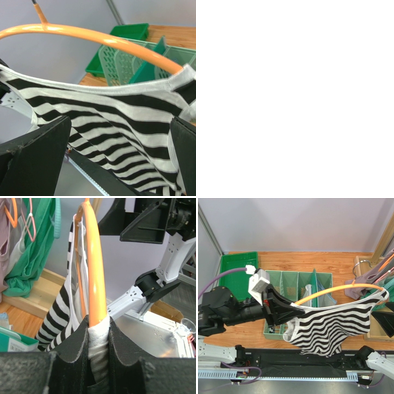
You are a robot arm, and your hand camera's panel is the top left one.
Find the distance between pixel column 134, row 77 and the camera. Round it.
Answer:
Roughly 40 cm.
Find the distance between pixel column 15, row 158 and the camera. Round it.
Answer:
Roughly 8 cm.
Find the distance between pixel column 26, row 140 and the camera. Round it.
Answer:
Roughly 9 cm.
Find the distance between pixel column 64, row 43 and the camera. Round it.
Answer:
Roughly 100 cm.
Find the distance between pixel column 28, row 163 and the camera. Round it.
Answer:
Roughly 9 cm.
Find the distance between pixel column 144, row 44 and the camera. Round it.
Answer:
Roughly 52 cm.
